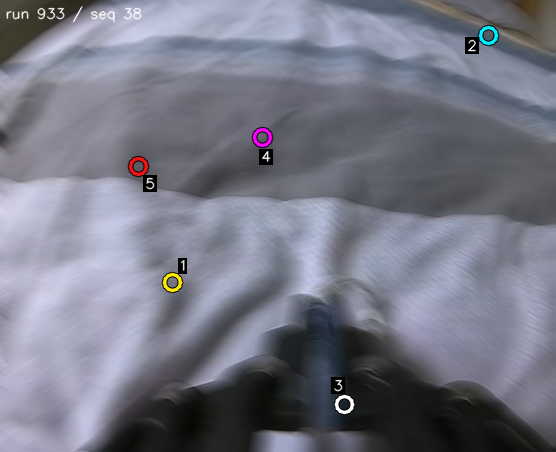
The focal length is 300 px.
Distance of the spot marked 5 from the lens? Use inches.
7.2 inches

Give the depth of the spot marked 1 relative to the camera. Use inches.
5.4 inches

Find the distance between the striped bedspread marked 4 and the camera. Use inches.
8.1 inches

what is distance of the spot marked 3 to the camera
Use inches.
2.6 inches

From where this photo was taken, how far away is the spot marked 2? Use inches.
24.6 inches

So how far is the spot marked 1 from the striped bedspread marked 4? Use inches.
4.6 inches

